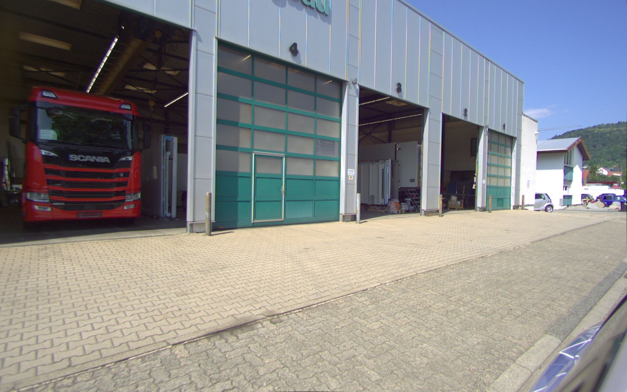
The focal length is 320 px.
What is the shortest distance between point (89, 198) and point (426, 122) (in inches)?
512

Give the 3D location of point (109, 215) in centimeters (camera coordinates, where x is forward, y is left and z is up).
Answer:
(819, 506, -55)

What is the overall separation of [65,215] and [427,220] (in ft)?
37.9

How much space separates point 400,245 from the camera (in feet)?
24.9

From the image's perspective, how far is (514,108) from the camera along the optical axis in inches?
834

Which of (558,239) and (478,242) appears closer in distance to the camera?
(478,242)

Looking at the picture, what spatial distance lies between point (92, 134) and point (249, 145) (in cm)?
456

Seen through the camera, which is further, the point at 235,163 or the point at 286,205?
the point at 286,205

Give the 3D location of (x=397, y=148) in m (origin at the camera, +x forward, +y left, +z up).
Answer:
(18.49, -5.05, 2.41)

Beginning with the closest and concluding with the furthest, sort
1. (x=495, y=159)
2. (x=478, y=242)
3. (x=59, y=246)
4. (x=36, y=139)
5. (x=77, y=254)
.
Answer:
1. (x=77, y=254)
2. (x=59, y=246)
3. (x=36, y=139)
4. (x=478, y=242)
5. (x=495, y=159)

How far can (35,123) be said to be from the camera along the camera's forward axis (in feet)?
24.3

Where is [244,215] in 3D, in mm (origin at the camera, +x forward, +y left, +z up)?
(9023, 1804, -631)

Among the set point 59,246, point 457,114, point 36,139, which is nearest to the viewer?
point 59,246

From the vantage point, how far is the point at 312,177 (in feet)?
34.6

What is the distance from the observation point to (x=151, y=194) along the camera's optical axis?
11.3 metres

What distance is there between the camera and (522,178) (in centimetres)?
2249

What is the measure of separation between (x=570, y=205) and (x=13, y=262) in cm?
3978

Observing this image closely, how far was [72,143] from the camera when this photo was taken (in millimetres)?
7678

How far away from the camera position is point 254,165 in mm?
9166

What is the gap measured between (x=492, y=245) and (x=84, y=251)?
9012mm

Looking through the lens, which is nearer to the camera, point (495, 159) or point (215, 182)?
point (215, 182)

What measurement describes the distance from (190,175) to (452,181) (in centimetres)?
2291

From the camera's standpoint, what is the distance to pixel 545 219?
1547cm
